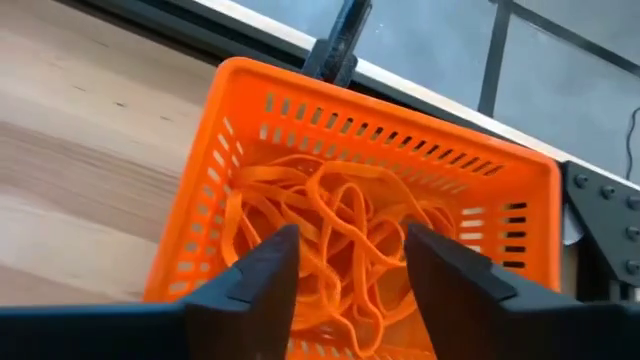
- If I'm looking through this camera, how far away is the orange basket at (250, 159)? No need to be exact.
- 17 cm
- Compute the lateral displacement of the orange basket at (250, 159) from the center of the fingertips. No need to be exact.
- left: 5 cm
